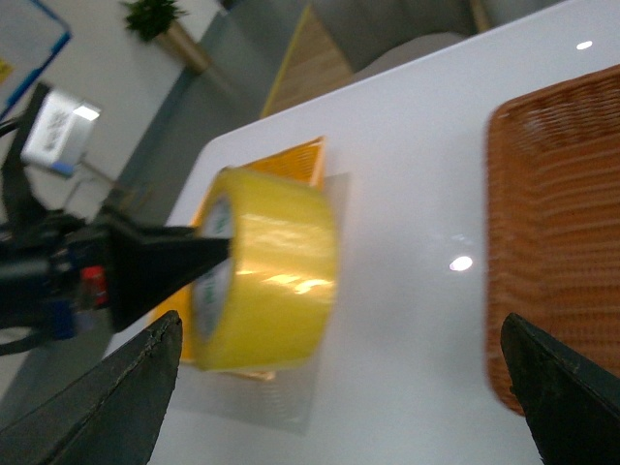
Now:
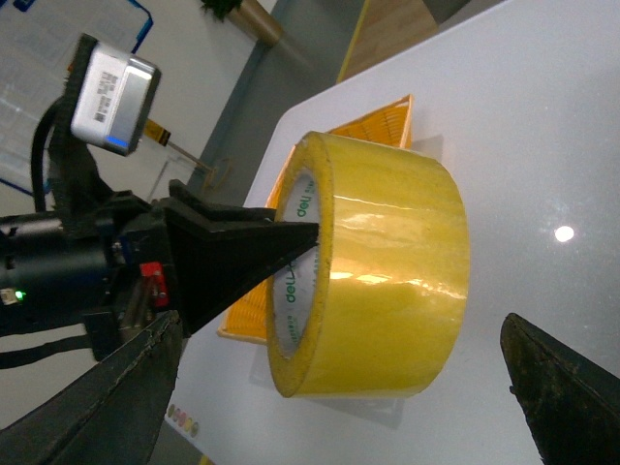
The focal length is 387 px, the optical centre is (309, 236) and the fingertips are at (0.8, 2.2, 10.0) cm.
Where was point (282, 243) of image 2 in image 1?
[202, 254]
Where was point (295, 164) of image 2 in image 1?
[215, 191]
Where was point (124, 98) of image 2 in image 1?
[71, 134]
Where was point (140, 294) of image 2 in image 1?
[84, 293]
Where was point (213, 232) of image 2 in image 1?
[145, 244]
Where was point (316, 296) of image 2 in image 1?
[227, 295]
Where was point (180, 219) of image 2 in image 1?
[118, 232]
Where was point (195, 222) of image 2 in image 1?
[130, 235]
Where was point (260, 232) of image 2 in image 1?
[184, 245]
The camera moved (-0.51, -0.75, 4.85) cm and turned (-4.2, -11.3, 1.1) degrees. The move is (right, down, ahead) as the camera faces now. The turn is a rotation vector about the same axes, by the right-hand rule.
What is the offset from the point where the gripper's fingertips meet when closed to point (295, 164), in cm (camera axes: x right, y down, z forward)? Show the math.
Same point in image 1: (215, 191)
Lens distortion: small
With the camera's turn undone = (215, 191) rotated by (4.2, 11.3, -1.1) degrees = (291, 165)
Parallax in x = 291 - 295 = -4 px, too small to triangulate
Depth ≈ 17.1 cm
Right of the camera = (x - centre x) × depth / focal length = (295 - 309) × 17.1 / 387 = -0.6 cm
Down from the camera = (y - centre y) × depth / focal length = (164 - 236) × 17.1 / 387 = -3.2 cm
From the fingertips = (right, down, depth) - fingertips = (-0.6, -3.2, 17.1) - (0.8, 2.2, 10.0) = (-1.4, -5.4, 7.1) cm
Between the fingers? no
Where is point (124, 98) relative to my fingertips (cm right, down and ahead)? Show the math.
Same point in image 1: (71, 134)
Lens distortion: small
With the camera's turn undone = (71, 134) rotated by (4.2, 11.3, -1.1) degrees = (160, 118)
Parallax in x = 160 - 124 = 36 px
Pixels from centre = 160 - 309 = -149 px
Depth = (focal length × move right - pixels from centre × move ahead) / parallax = (387 × (-0.51) - (-149) × 4.85) / 36 = (-197.37 - (-722.65)) / 36 = 525.28 / 36 = 14.6 cm
Right of the camera ≈ -7.1 cm
Down from the camera ≈ -5.3 cm
From the fingertips = (right, down, depth) - fingertips = (-7.1, -5.3, 14.6) - (0.8, 2.2, 10.0) = (-7.9, -7.5, 4.6) cm
Between the fingers? no
